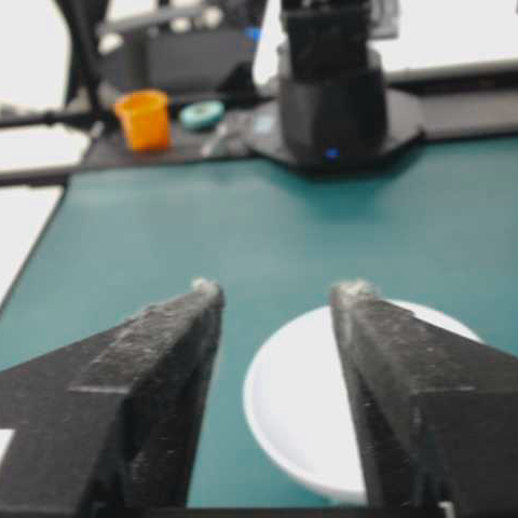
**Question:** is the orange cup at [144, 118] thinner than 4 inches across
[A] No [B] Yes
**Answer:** B

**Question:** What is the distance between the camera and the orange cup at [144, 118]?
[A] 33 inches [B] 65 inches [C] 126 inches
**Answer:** A

